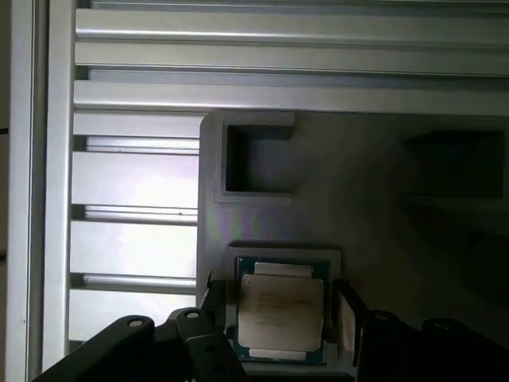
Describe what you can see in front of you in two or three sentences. A dark grey fixture with recessed pockets sits on a surface of light metal slats or profiles. A square computer processor with a silver metal top lies in one of the pockets near the bottom of the view. Black gripper fingers reach in from the lower edge, on either side of the processor.
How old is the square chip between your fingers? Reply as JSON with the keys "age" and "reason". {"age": null, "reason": "The chip's age can't be told from the photo."}
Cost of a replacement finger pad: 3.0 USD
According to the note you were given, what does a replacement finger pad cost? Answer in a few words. 3.0 USD
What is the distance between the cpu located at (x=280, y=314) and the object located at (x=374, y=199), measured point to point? 8 cm
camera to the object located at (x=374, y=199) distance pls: 17 cm
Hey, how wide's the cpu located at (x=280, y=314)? 5 cm
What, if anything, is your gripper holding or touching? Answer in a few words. Can't tell; fingers are beside the processor.
